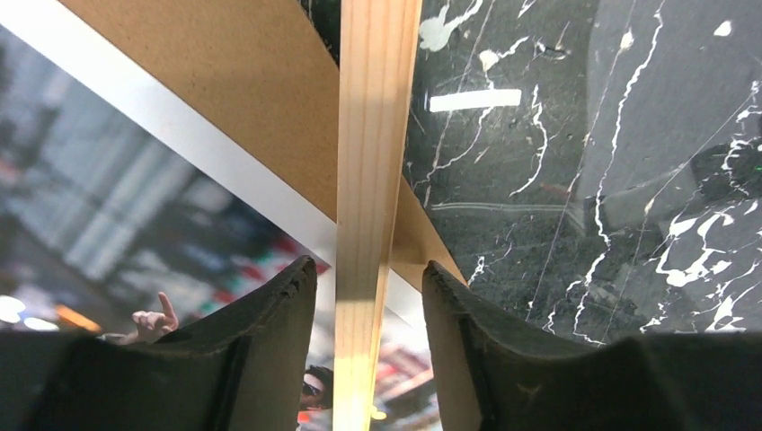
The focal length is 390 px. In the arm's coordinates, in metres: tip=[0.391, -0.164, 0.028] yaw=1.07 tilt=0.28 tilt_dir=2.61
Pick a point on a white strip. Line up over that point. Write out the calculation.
White strip: at (485, 98)
Going straight down, the gripper lands at: (367, 265)
Gap right in the image ≈ 0.037 m
Gap up in the image ≈ 0.062 m
Image right, in the arm's axes = (cos(yaw), sin(yaw)) = (cos(1.07), sin(1.07)) = (0.480, 0.877)
Image up, in the arm's axes = (-sin(yaw), cos(yaw)) = (-0.877, 0.480)
Move = gap right · image right + gap up · image up = 0.037 · (0.480, 0.877) + 0.062 · (-0.877, 0.480) = (-0.037, 0.062) m
Goal = tip + move = (0.391, -0.164) + (-0.037, 0.062) = (0.354, -0.102) m
Length of the move = √((-0.037)² + 0.062²) = 0.072 m
Lined up before moving (within 0.02 m)? 0.072 ≥ 0.02, so no
